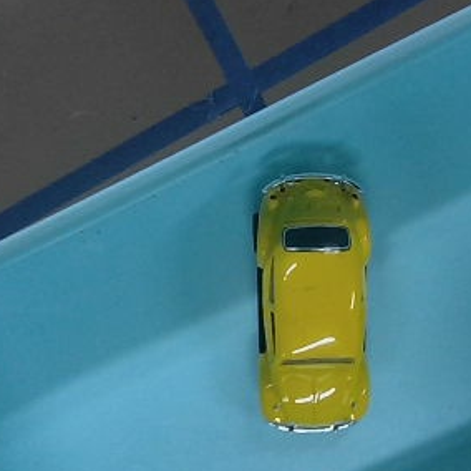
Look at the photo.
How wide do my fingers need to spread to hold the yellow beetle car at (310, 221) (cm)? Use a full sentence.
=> The real width of the yellow beetle car at (310, 221) is roughly 4.3 cm.
